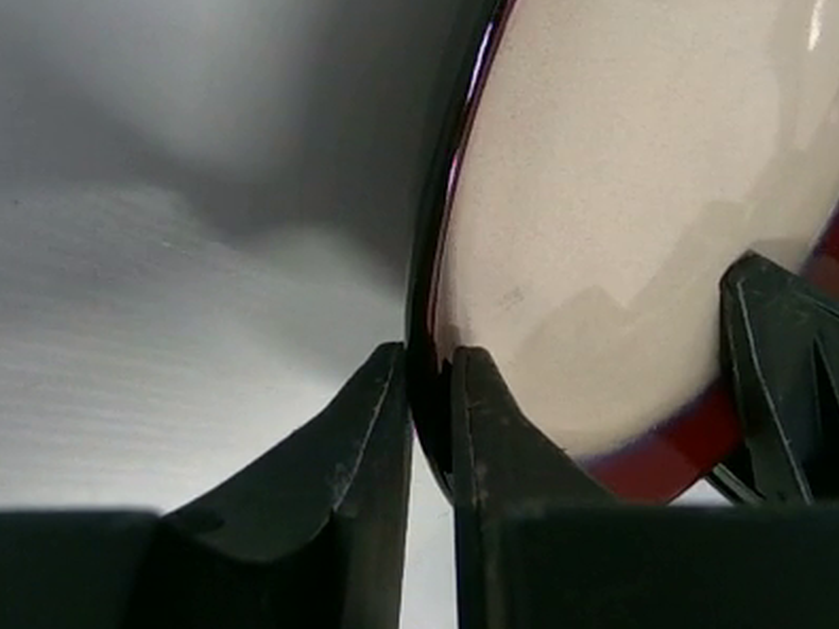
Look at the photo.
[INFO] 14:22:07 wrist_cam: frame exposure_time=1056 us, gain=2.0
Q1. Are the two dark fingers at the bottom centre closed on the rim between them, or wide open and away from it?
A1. Closed on the rim

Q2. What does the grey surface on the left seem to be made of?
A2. It looks like smooth metal, possibly brushed steel.

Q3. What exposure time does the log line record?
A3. The log line records an exposure time of 1056 us.

Q4. Is the gap between the fingertips and the plate at pixel 708,103 smaller than 20 centimeters? (Y/N)
A4. Y

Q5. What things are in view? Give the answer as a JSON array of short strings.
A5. ["cream round dish with a dark red rim", "black gripper fingers", "grey surface"]

